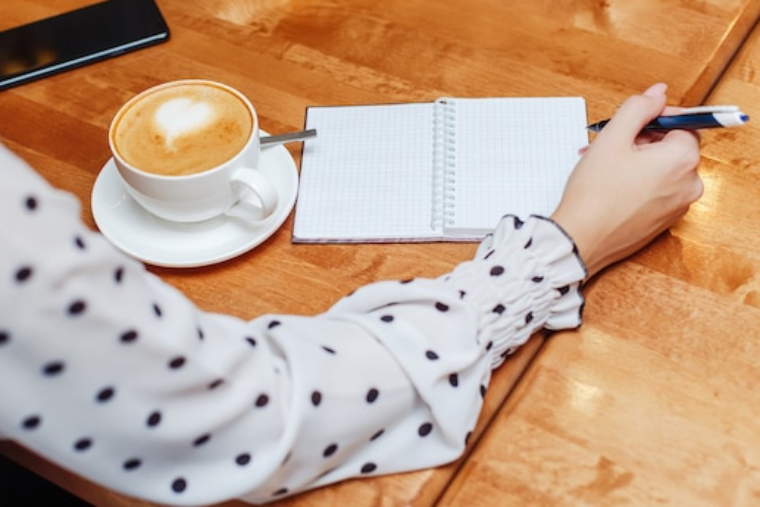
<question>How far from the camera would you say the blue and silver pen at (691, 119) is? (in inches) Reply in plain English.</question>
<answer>The distance between the lens and the blue and silver pen at (691, 119) is 38.2 in.</answer>
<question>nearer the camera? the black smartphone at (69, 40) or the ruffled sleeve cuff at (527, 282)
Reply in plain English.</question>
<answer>The black smartphone at (69, 40) and the ruffled sleeve cuff at (527, 282) differ in depth, and the closer of them is the ruffled sleeve cuff.</answer>
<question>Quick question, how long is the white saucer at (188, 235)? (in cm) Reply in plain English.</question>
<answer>The actual length of the white saucer at (188, 235) is close to 13.4 cm.</answer>
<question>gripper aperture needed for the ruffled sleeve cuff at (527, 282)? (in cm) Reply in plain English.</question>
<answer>The real width of the ruffled sleeve cuff at (527, 282) is roughly 8.4 cm.</answer>
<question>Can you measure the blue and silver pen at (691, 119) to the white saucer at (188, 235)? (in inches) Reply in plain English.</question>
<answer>As the crow flies, the blue and silver pen at (691, 119) to the white saucer at (188, 235) is 13.8 in.</answer>
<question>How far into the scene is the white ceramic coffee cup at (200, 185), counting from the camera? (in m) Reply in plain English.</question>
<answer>In this image, the depth of the white ceramic coffee cup at (200, 185) is roughly 0.964 m.</answer>
